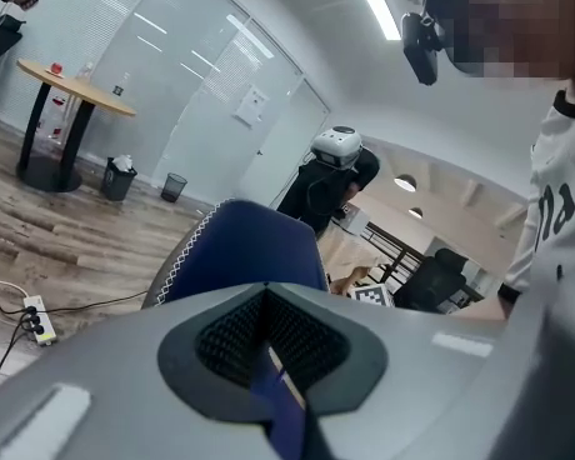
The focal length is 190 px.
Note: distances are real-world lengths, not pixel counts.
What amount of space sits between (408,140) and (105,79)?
3736 mm

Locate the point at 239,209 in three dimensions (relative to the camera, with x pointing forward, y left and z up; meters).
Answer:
(0.307, 0.080, 0.033)

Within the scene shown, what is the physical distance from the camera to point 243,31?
1387 millimetres

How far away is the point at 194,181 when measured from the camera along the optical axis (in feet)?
7.160

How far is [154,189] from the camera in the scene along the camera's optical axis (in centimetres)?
180.1

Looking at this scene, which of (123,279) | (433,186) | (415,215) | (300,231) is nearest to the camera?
(300,231)

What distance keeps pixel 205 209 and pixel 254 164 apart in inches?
39.34

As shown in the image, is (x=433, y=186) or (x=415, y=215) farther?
(x=415, y=215)

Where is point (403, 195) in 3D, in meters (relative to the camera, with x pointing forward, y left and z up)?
(6.794, -4.531, 1.184)

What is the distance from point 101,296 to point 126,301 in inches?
4.85

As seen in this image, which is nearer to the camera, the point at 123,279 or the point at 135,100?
the point at 123,279

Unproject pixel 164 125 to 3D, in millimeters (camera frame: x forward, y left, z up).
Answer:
(1565, 1326, 1089)

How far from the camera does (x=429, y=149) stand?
2.114 meters

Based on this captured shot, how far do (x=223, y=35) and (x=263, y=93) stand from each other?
875 millimetres

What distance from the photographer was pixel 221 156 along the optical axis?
2.223 m

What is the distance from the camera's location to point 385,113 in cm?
254.5

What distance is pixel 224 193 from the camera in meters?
2.563

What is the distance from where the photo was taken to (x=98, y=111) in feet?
3.452

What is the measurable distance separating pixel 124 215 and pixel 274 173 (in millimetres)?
2299

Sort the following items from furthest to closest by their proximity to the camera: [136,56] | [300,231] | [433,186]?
[433,186]
[136,56]
[300,231]

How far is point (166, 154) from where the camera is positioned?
69.54 inches

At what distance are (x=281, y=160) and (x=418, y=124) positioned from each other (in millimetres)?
2191
